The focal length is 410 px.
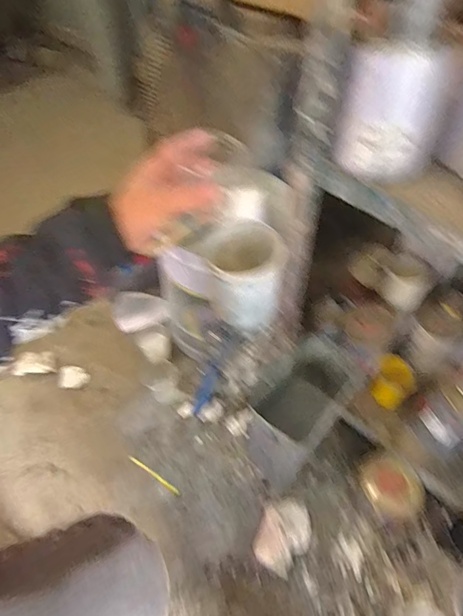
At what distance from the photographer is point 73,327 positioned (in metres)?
1.000

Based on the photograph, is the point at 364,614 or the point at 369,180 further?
the point at 364,614

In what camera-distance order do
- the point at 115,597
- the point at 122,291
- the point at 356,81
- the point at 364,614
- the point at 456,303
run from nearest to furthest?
the point at 115,597 → the point at 356,81 → the point at 364,614 → the point at 456,303 → the point at 122,291

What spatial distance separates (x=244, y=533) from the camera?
2.360 ft

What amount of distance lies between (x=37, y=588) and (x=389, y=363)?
651mm

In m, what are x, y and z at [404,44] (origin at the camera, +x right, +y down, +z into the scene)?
(0.154, -0.235, 0.368)

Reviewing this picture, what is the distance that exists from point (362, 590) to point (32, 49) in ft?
7.575

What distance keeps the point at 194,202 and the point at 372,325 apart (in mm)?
513

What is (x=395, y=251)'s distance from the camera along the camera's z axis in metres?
0.797

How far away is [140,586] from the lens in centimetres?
35.5

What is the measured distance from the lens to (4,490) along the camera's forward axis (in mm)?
768

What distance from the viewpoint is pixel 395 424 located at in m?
0.757

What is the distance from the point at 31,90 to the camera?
1.663m

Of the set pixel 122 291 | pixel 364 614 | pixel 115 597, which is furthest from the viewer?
pixel 122 291

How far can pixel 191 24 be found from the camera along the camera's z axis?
712 mm

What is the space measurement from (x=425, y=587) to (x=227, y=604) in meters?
0.322

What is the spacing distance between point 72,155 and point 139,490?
1581 mm

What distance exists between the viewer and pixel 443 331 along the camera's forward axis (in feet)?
2.536

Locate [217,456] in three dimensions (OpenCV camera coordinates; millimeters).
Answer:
(-27, 286, 792)

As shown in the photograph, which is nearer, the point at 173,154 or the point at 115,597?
the point at 115,597

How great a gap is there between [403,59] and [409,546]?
73.2cm

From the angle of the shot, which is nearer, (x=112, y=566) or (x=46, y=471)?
(x=112, y=566)

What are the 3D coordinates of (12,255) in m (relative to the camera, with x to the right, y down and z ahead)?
(-0.202, -0.049, 0.381)
